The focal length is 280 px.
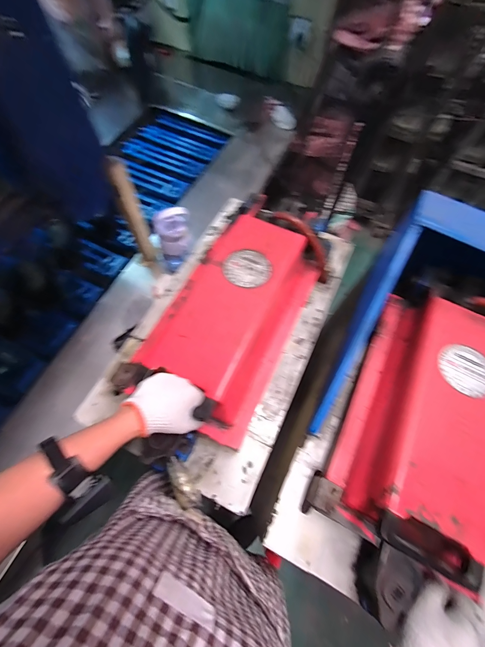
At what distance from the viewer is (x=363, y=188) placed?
5.954 feet

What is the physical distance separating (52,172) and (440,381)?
3.277ft

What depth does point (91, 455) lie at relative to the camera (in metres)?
0.368

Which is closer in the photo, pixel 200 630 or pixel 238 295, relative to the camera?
pixel 200 630

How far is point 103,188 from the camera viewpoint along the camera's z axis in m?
0.914

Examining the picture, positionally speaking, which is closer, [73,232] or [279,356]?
[279,356]

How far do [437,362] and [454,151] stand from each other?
1556 mm

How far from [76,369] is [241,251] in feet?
1.832

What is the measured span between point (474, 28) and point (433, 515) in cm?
184.5

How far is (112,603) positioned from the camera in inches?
8.37

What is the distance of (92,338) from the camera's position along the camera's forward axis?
2.648 ft

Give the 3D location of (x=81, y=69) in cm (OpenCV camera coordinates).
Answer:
(-72.8, -114.7, 126.3)

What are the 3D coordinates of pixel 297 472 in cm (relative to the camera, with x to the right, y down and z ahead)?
(10.9, 29.8, 54.5)

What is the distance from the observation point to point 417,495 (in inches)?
16.81

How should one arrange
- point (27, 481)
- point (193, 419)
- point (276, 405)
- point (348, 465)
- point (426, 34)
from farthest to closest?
point (426, 34) → point (276, 405) → point (348, 465) → point (193, 419) → point (27, 481)

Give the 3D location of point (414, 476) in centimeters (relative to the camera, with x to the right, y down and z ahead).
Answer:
(27.7, 24.6, 43.9)

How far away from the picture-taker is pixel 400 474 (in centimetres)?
44.3

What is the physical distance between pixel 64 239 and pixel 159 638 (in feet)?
3.498

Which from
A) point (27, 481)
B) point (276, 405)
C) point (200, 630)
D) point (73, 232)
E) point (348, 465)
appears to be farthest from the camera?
point (73, 232)

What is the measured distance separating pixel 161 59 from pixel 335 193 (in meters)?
1.239

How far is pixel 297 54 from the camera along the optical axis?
133.0 cm

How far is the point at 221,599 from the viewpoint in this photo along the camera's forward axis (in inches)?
11.82

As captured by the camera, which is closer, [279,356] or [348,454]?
[348,454]
